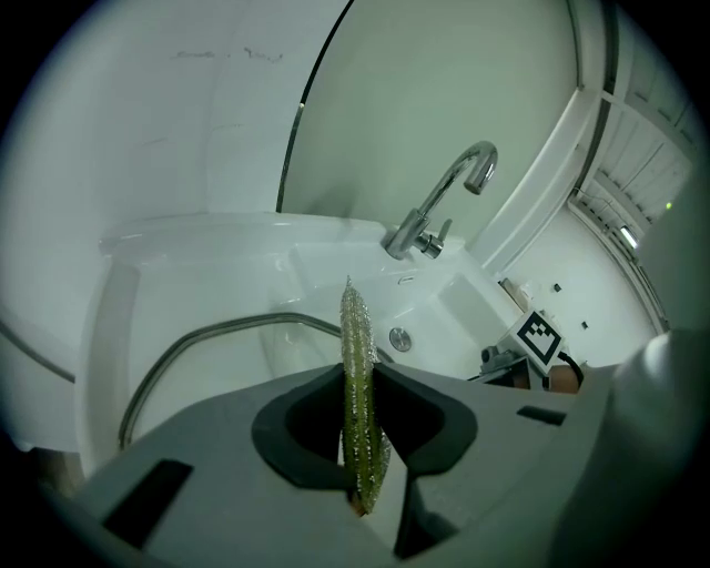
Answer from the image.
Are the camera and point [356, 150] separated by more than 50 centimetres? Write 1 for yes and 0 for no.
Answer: 0
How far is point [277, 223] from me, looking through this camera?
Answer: Approx. 22.2 centimetres.
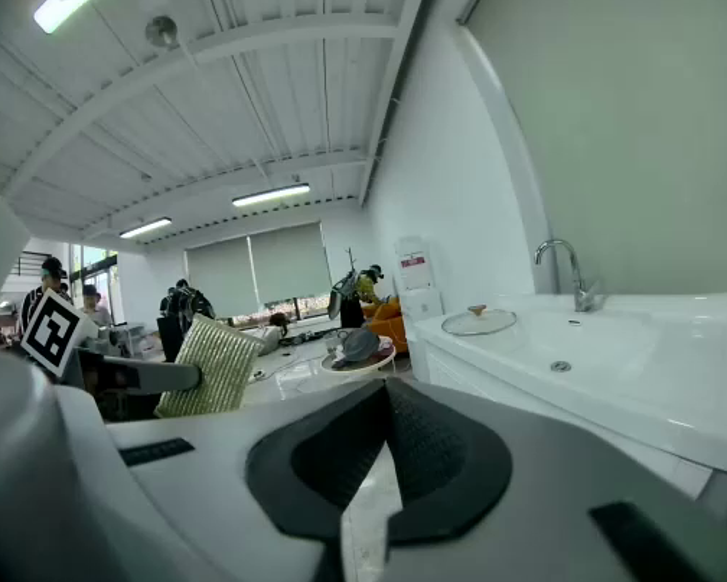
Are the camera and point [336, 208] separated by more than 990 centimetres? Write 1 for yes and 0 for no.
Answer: 0
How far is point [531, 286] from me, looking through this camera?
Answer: Approx. 81.4 centimetres.
